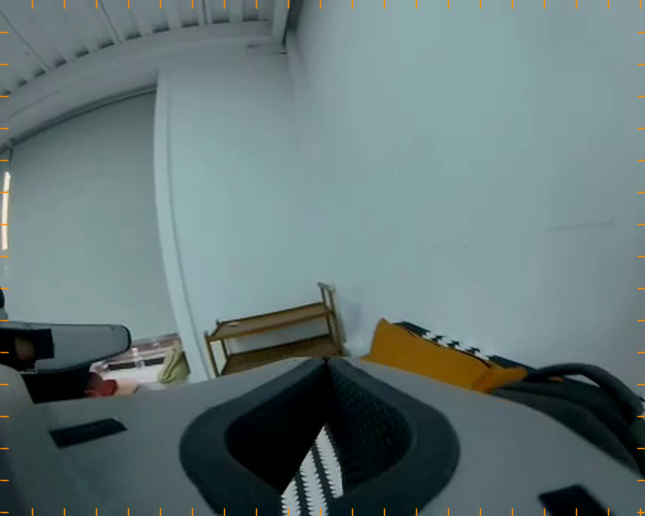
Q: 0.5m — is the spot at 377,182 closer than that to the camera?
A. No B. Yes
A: A.
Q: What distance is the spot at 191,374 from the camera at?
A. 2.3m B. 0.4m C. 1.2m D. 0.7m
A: C.
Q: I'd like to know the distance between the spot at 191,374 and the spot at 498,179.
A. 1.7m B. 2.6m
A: A.
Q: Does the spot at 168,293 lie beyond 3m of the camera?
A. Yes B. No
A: B.
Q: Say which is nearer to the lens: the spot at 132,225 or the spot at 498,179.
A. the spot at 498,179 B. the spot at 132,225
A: A.
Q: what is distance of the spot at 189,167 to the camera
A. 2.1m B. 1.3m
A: B.
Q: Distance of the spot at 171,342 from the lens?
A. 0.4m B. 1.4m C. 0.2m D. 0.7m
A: B.
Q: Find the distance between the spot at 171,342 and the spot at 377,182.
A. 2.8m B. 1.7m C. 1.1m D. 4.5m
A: B.
